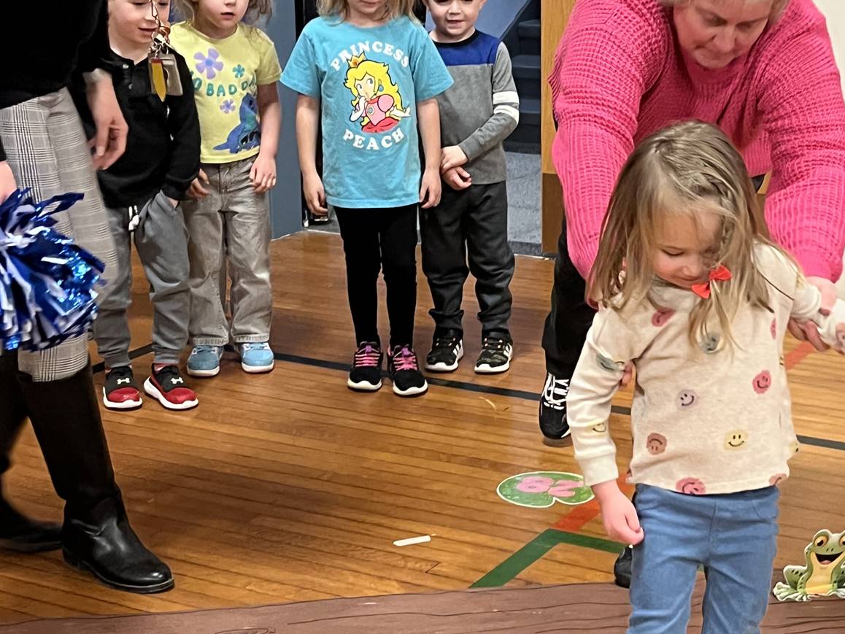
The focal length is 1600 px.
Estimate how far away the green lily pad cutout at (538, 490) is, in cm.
354.3
